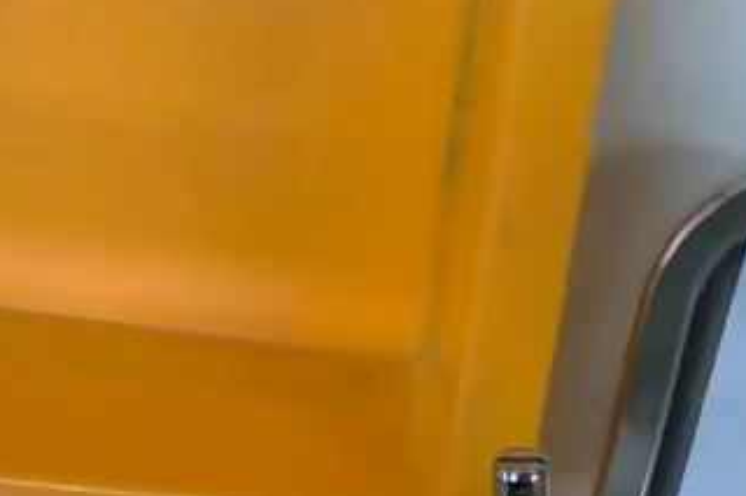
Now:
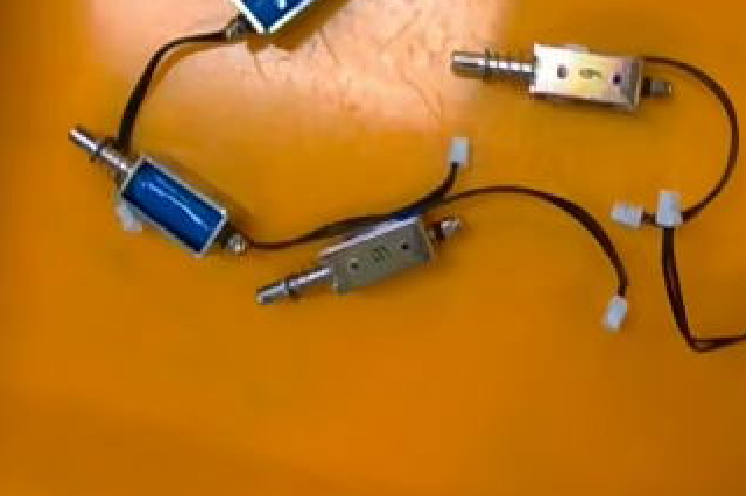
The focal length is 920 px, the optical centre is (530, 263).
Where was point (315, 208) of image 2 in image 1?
out of view
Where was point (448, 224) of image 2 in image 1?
out of view
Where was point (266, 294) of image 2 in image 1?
out of view
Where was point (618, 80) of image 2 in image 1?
out of view
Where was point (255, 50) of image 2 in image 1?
out of view
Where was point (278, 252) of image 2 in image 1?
out of view
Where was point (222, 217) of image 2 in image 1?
out of view
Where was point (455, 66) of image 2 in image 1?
out of view
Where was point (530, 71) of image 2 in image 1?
out of view
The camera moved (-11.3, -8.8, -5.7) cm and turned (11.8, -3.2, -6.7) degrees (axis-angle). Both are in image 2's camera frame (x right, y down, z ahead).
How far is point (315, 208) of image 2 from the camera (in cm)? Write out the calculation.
Match in image 1: out of view, so can't triangulate
Depth by eye ~ 26.5 cm
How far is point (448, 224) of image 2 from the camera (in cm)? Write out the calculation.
Match in image 1: out of view, so can't triangulate
Depth by eye ~ 25.9 cm
